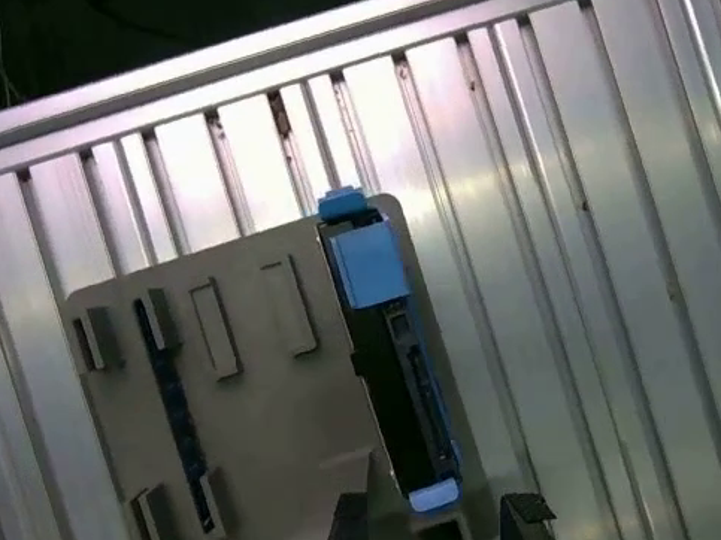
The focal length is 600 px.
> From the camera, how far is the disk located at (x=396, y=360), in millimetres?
From the viewpoint of this photo, the disk located at (x=396, y=360) is 203 millimetres away.
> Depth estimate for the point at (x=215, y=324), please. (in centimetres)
In camera coordinates, the point at (x=215, y=324) has a depth of 34.8 centimetres.
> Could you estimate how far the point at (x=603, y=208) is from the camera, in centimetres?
Looking through the camera, the point at (x=603, y=208) is about 35.6 centimetres away.
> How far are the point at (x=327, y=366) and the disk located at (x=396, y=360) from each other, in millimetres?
The actual distance between the point at (x=327, y=366) and the disk located at (x=396, y=360) is close to 153 millimetres.
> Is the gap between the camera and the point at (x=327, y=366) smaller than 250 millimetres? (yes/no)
no
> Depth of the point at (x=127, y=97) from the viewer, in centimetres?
Looking through the camera, the point at (x=127, y=97) is about 37.3 centimetres away.
